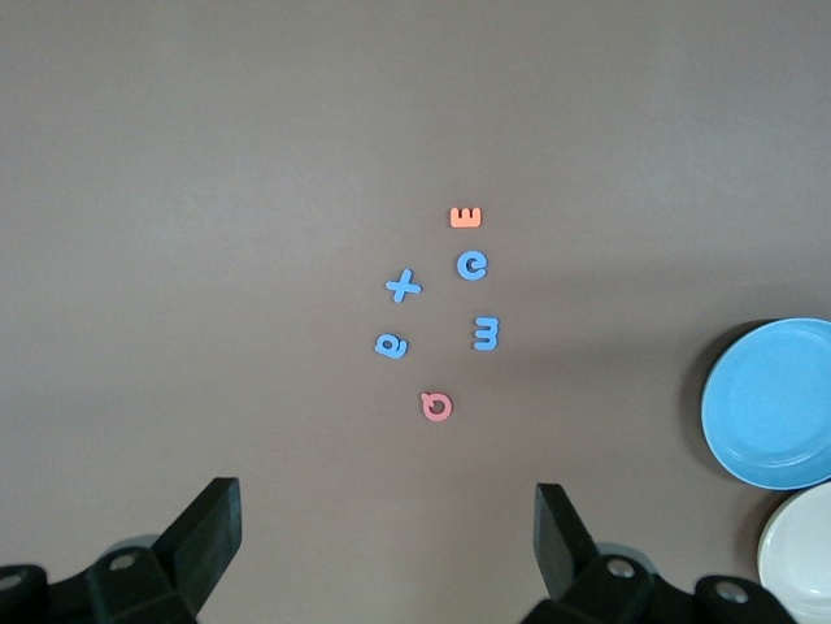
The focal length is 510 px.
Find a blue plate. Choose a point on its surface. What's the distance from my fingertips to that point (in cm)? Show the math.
Where the fingertips would meet: pixel (388, 508), depth ≈ 16.4 cm
Blue plate: pixel (766, 403), depth ≈ 57.2 cm
Ahead = object depth - fingertip depth = 57.2 - 16.4 = 40.8 cm
Right of the fingertips ≈ 40.8 cm
Down from the fingertips ≈ 3.6 cm
Total distance = √(ahead² + right² + down²) = √(40.8² + 40.8² + 3.6²) = 57.8 cm
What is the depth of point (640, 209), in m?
0.546
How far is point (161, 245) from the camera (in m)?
0.560
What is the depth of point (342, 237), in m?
0.556
